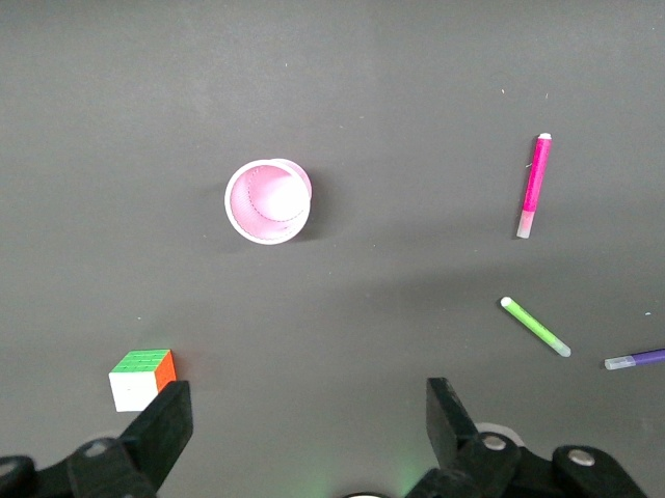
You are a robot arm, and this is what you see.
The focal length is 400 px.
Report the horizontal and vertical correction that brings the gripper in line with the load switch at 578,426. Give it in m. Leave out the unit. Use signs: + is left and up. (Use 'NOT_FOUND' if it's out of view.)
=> NOT_FOUND
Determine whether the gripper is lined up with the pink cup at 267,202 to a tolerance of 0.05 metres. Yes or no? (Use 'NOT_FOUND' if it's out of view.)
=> no
